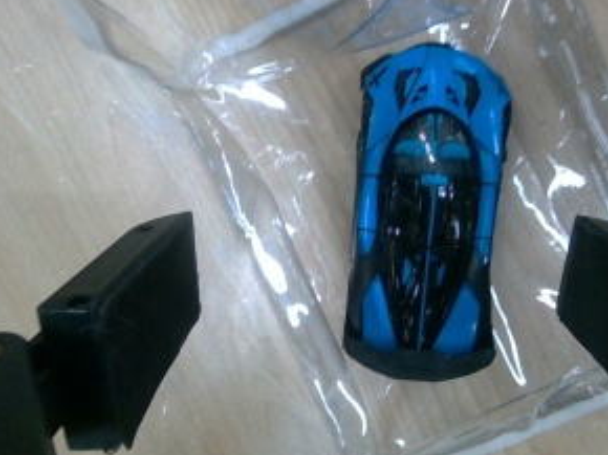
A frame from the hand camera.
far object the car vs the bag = bag
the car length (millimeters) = 151
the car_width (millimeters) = 63
